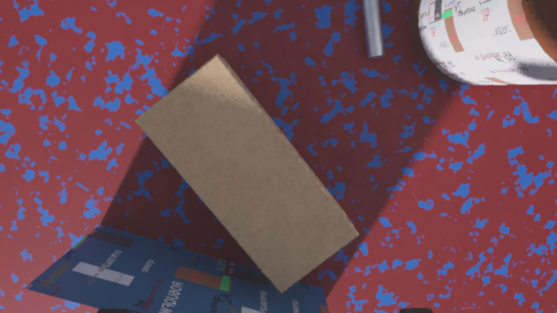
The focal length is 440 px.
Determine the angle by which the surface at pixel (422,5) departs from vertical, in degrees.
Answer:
approx. 0°
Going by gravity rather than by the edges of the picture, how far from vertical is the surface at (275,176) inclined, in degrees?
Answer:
approx. 90°
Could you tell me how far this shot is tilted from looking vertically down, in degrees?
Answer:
approx. 9°
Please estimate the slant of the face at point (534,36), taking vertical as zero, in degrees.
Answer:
approx. 1°
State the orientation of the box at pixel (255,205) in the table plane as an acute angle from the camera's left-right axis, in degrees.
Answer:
approx. 52°
